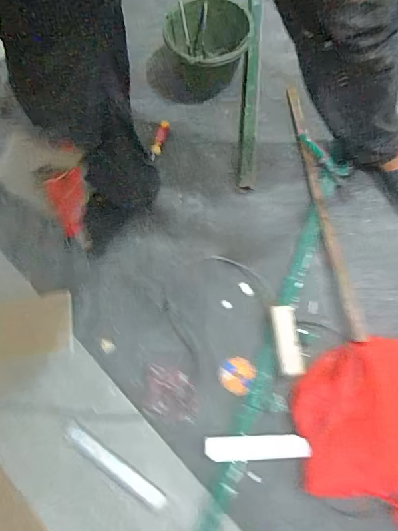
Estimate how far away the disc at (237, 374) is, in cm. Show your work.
Edges: (237, 356), (237, 396)
True span ≈ 9.5 cm
Apparent span = 396 - 356 = 40 px
Focal length ≈ 400 px
Depth = focal length · true span / apparent span = 400 · 9.5 / 40 = 95.0 cm
